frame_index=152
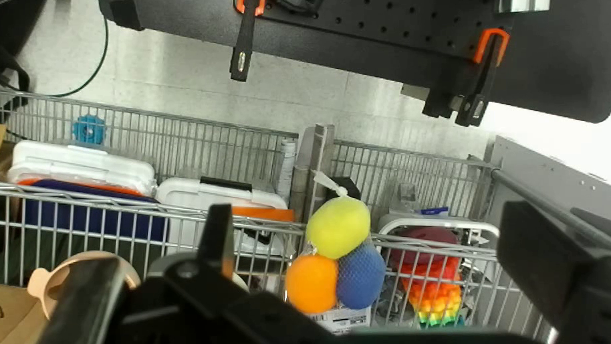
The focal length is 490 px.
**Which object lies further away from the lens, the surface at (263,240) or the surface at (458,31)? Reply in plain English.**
Comparing the surface at (263,240) with the surface at (458,31), the object at greater depth is the surface at (263,240).

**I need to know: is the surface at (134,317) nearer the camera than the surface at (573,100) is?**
yes

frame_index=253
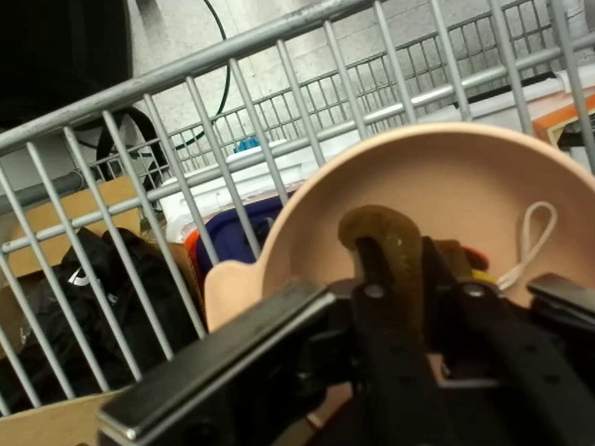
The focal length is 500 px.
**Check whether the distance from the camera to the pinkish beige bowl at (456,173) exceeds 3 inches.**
yes

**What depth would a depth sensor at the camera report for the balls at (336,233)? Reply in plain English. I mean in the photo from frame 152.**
The distance from the camera to the balls at (336,233) is 23.2 inches.

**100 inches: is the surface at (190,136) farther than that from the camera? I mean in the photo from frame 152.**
no

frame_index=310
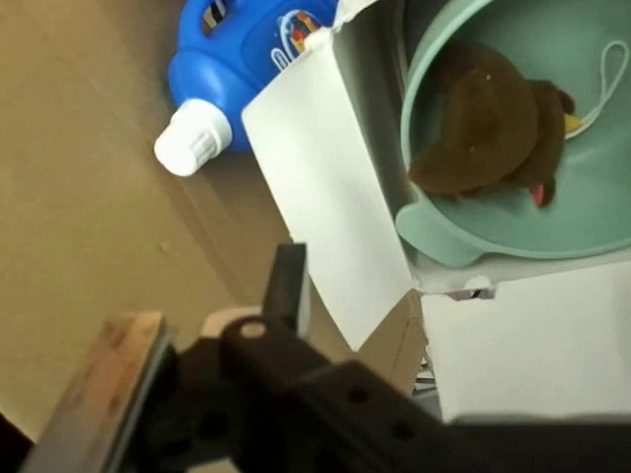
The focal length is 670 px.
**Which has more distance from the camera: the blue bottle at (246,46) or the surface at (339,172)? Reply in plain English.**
For the surface at (339,172) versus the blue bottle at (246,46), the deeper object is the blue bottle at (246,46).

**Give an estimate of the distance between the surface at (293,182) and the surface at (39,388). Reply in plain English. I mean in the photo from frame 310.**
From the surface at (293,182) to the surface at (39,388) it is 4.2 inches.

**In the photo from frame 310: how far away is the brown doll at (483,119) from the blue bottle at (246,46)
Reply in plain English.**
Measured point to point, the blue bottle at (246,46) and the brown doll at (483,119) are 4.2 inches apart.

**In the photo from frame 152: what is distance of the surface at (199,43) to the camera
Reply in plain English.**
Measured from the camera, the surface at (199,43) is 49.0 inches away.

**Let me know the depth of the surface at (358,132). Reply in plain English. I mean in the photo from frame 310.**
From where the picture was taken, the surface at (358,132) is about 9.0 inches away.

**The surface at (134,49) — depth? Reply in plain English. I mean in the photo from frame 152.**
The surface at (134,49) is at a depth of 48.6 inches.

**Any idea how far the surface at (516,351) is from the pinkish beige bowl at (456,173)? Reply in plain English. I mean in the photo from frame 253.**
The estimated distance from the pinkish beige bowl at (456,173) to the surface at (516,351) is 3.3 inches.

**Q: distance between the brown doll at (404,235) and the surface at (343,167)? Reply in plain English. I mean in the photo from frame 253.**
The surface at (343,167) lies at a distance from the brown doll at (404,235) of about 1.2 inches.

